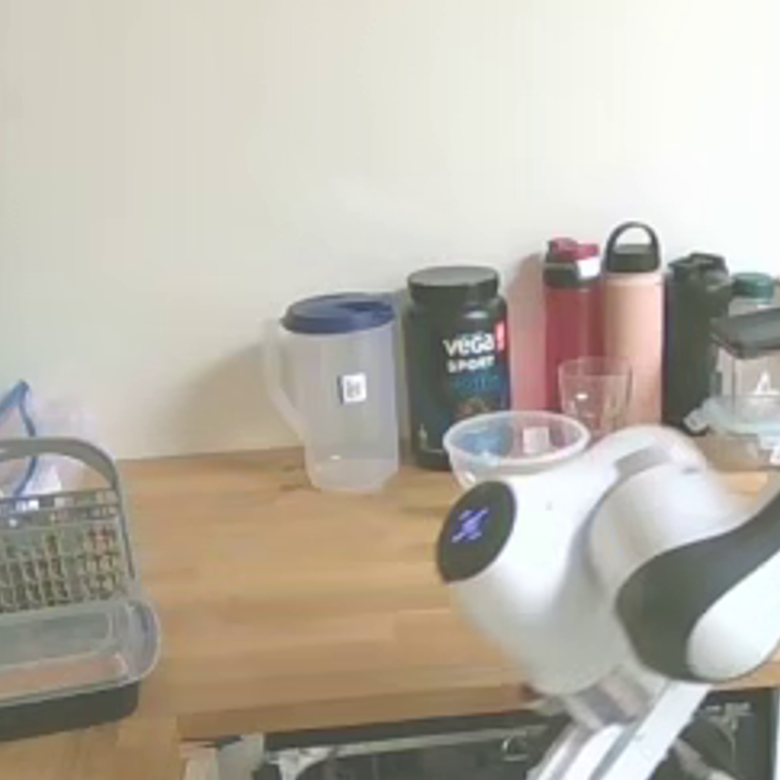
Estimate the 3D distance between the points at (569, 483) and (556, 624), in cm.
8.7
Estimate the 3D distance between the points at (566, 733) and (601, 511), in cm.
17.8
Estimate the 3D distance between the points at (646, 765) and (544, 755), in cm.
9.0
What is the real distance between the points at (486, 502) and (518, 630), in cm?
8.1
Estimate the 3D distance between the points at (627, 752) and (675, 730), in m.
0.048
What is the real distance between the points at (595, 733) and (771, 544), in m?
0.235
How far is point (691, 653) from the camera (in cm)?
69.6
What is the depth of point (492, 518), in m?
0.769
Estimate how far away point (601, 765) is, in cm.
87.5
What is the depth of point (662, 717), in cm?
89.8
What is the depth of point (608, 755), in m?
0.876
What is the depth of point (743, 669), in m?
0.707
